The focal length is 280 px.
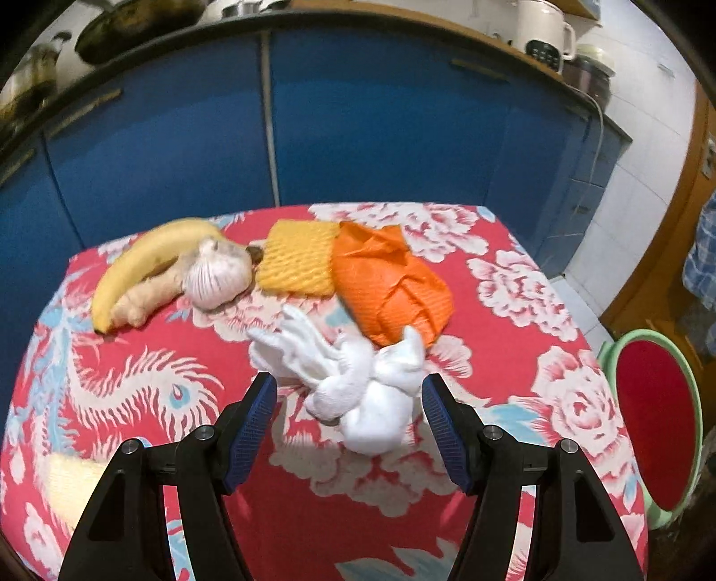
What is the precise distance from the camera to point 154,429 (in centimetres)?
12.1

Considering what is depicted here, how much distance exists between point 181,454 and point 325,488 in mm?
77

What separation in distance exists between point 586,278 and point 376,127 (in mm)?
1203

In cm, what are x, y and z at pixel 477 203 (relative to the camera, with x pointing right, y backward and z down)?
(29.2, -56.5, -23.9)

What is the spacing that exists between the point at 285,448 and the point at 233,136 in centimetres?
39.5

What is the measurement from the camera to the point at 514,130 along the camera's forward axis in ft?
1.42

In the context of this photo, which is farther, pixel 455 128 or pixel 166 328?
pixel 455 128

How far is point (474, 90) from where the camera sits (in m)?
0.35

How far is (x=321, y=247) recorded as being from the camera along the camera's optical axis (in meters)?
0.20

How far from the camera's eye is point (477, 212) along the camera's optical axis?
294 mm

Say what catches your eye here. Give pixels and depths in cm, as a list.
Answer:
- red floral tablecloth (515, 313): 19.0 cm
- ginger root (143, 300): 16.5 cm
- crumpled white tissue (358, 380): 11.4 cm
- orange wrapper (389, 286): 15.1 cm
- banana (148, 259): 18.9 cm
- garlic bulb (215, 277): 16.6 cm

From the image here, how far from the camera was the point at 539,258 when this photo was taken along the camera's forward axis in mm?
850

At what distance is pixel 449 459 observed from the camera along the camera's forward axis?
0.08m

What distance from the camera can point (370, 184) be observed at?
1.494ft

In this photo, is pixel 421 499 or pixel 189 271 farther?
pixel 189 271

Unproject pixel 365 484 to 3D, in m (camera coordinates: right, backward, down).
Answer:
(0.007, -0.114, 0.086)

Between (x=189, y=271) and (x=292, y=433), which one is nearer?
(x=292, y=433)

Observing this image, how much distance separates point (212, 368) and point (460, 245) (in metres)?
0.23
